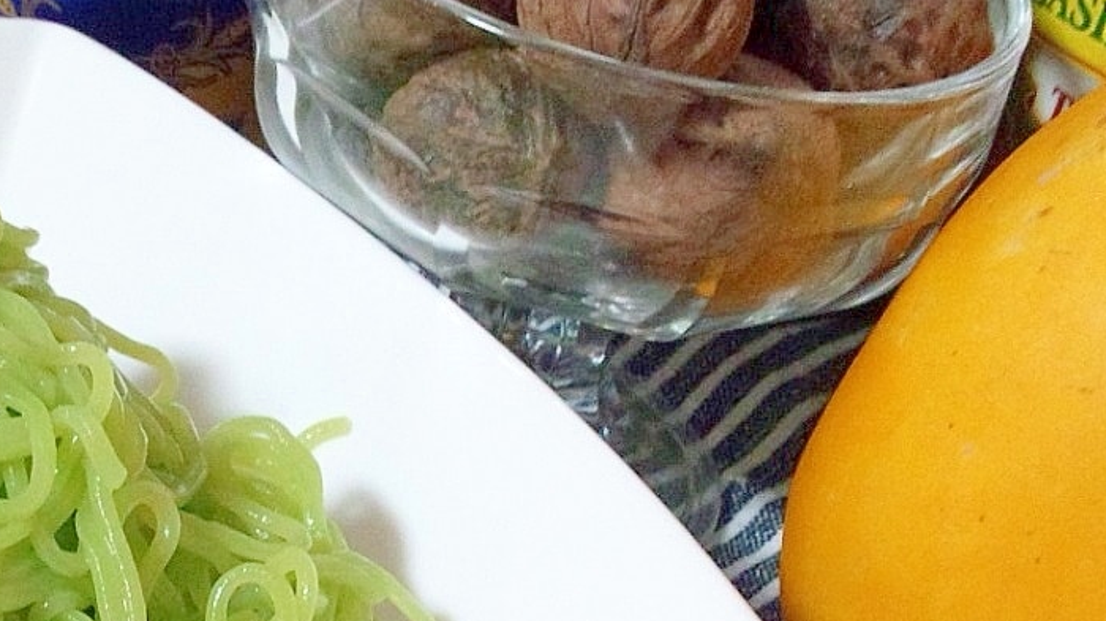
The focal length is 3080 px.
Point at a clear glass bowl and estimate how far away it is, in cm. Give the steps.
Position in the image: (590, 143)
Edge pixels: (261, 62), (937, 223)
Apparent size = sqrt((937 - 261)**2 + (223 - 62)**2) = 695 px
True size ~ 9.1 cm
Depth = focal length * true size / apparent size = 3080 * 9.1 / 695 = 40.3 cm
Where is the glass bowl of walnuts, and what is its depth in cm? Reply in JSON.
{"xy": [615, 29], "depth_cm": 38.4}
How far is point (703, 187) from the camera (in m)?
0.391
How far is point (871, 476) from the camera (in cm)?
39.0
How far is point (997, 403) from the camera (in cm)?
37.8
